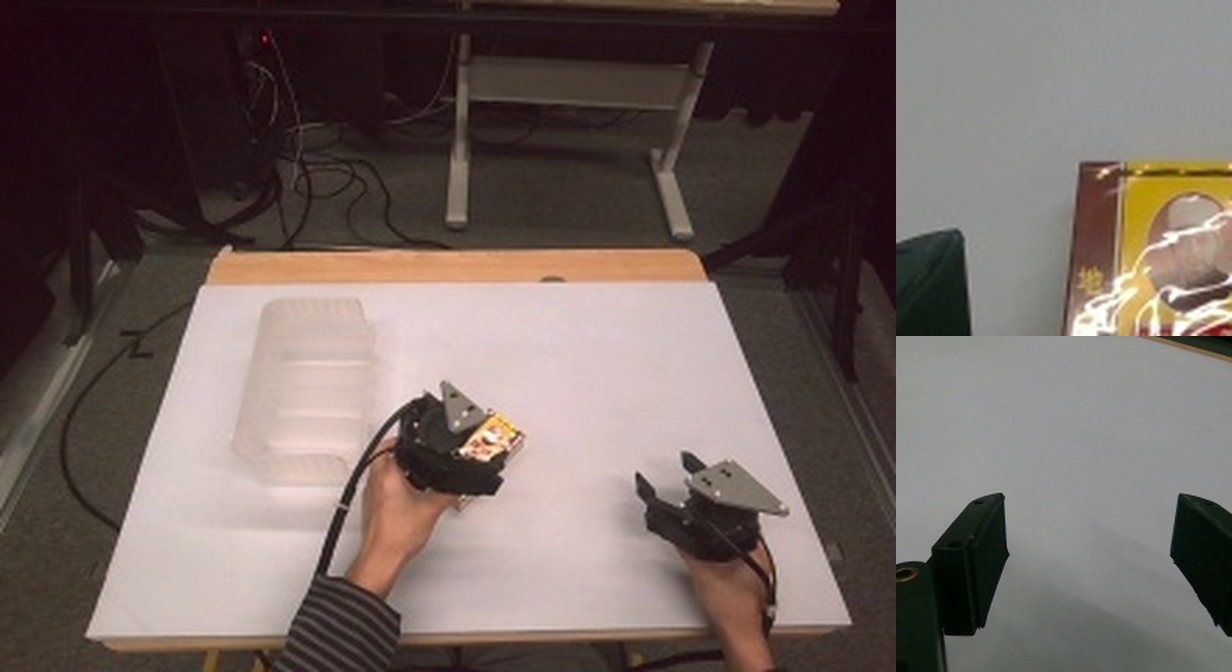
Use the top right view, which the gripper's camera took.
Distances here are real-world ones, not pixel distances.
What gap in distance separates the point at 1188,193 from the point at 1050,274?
0.150 feet

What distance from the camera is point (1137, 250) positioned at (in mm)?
152

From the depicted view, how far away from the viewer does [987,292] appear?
17.9 cm

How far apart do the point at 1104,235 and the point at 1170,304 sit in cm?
2.4

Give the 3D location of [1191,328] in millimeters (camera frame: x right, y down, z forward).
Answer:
(28, 35, 138)

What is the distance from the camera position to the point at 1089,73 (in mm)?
222

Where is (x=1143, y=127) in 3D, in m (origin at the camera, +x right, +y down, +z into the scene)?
(0.025, -0.012, 0.205)

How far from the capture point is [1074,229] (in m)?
0.158

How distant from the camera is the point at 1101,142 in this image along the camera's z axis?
0.670 feet

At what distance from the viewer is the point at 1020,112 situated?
21.6 centimetres

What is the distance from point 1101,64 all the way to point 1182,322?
0.110m

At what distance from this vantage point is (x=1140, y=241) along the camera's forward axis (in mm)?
153

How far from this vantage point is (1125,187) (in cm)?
16.3

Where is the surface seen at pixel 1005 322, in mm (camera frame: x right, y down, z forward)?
(-15, 41, 172)

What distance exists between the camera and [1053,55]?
230mm

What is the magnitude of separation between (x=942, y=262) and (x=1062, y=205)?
10.4cm
